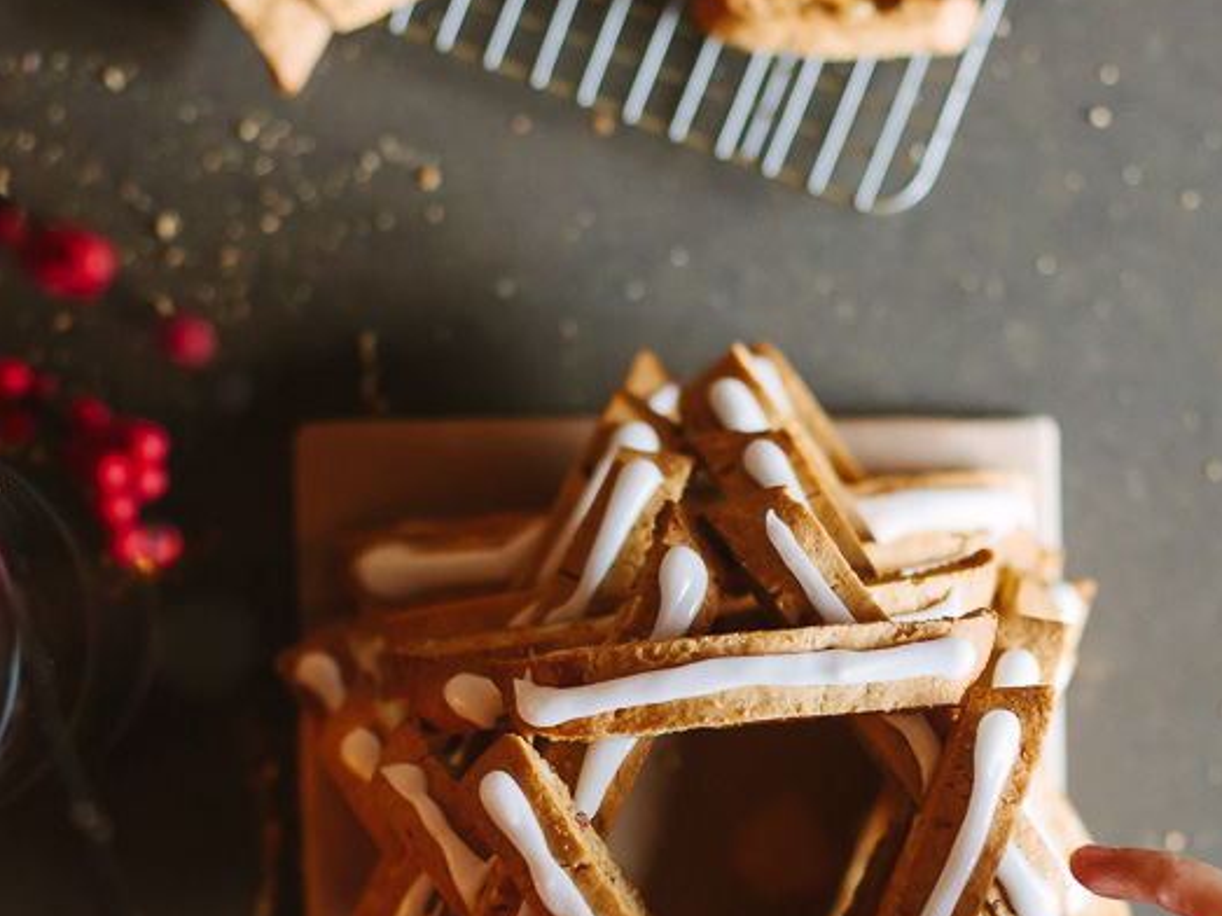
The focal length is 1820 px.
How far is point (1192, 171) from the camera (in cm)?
62.1
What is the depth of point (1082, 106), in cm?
61.7
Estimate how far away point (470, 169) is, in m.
0.609
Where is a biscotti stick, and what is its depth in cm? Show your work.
Position in the image: (751, 678)
Endpoints: (508, 697), (984, 655)
Size in the image = sqrt((984 - 508)^2 + (697 - 655)^2) = 478 px
True size ≈ 12.0 cm
Depth = focal length * true size / size in the image = 1820 * 12.0 / 478 = 45.7 cm
